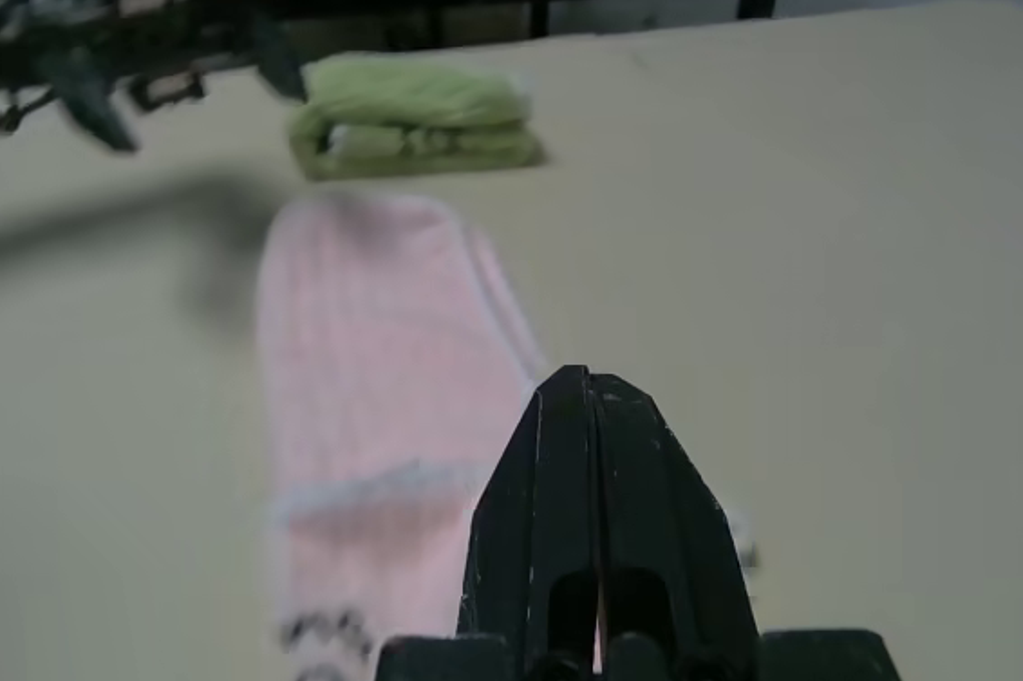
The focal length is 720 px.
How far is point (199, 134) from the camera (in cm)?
54.0
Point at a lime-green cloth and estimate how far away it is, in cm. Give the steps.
Location: (382, 114)
Edges: (291, 120), (527, 107)
Size in the image = sqrt((527 - 291)**2 + (120 - 107)**2) = 236 px
Real size ~ 16.0 cm
Depth = focal length * real size / size in the image = 720 * 16.0 / 236 = 48.8 cm
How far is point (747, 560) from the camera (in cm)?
25.1
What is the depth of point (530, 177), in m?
0.495
